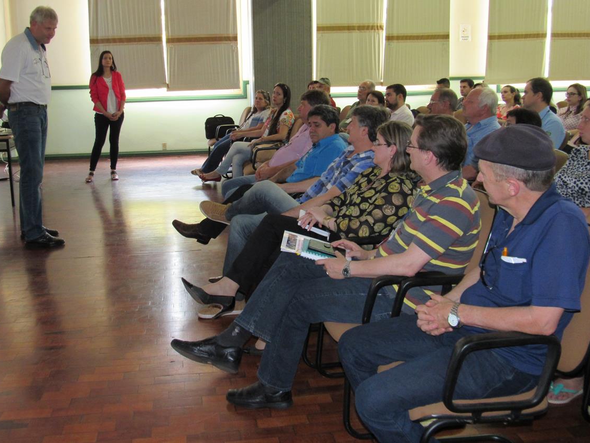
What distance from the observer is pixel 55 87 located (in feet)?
32.5

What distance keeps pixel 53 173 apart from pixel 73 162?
117 cm

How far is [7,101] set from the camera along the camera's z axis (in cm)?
445

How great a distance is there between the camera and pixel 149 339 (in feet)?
9.92

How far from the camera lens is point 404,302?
2091 millimetres

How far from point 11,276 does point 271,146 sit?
2.78 m

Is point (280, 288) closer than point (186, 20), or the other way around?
point (280, 288)

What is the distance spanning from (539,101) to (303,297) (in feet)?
11.3

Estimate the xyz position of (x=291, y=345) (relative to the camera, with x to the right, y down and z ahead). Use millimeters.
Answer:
(-12, 473, 2271)

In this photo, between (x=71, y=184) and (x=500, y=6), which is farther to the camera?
(x=500, y=6)

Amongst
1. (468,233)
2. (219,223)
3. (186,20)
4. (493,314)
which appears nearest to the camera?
(493,314)

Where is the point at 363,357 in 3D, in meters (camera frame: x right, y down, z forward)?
(0.21, 0.42, 1.85)

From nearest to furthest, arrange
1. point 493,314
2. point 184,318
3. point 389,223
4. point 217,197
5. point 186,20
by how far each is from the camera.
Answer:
point 493,314
point 389,223
point 184,318
point 217,197
point 186,20

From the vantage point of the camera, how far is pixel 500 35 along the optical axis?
10757 millimetres

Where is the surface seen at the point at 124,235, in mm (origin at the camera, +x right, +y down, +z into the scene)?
(-1454, 123, 5068)

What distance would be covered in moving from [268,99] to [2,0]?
518 centimetres

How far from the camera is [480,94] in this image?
4322 mm

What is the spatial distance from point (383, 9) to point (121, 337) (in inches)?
354

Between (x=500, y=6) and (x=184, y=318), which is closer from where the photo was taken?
(x=184, y=318)

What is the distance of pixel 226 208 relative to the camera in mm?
3774

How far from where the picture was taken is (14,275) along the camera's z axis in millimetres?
4039

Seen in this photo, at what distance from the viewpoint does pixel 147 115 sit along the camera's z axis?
10365 mm

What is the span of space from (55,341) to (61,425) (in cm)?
84
